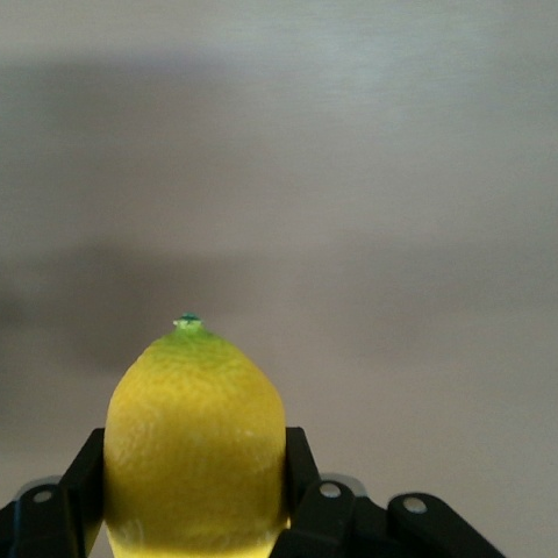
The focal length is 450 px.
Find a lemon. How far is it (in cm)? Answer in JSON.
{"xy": [195, 433], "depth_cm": 12.2}
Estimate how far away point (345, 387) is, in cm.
29.8
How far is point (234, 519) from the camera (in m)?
0.120
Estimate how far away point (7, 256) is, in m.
0.262
